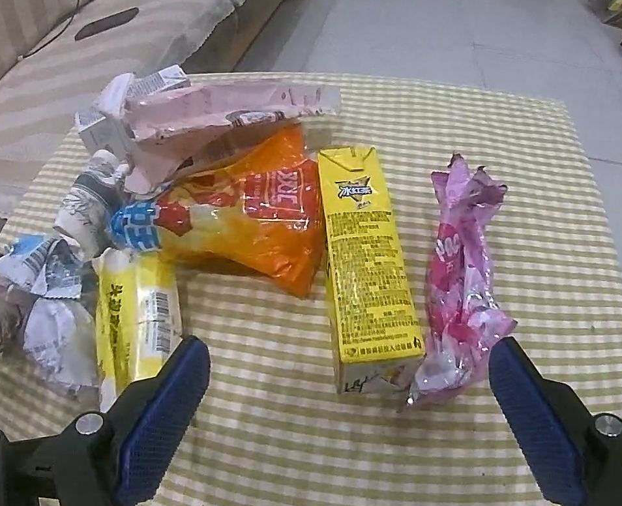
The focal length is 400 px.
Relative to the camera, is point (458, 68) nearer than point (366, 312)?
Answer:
No.
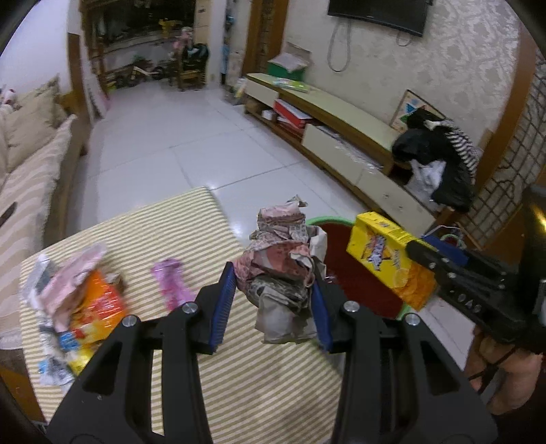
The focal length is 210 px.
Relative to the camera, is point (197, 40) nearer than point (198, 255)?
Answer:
No.
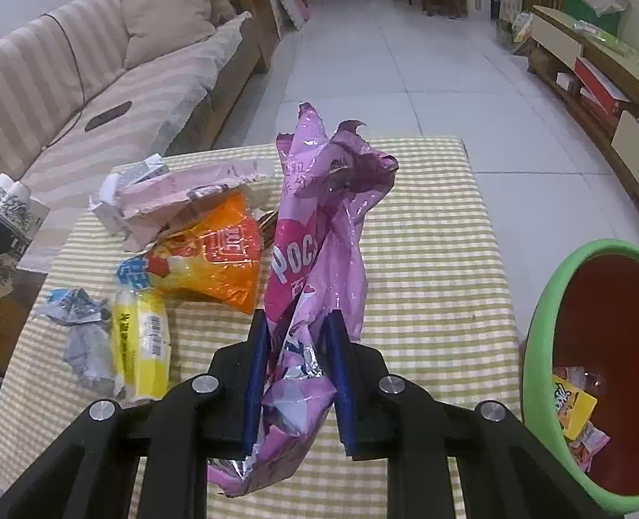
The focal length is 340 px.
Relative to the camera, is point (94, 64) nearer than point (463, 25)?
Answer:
Yes.
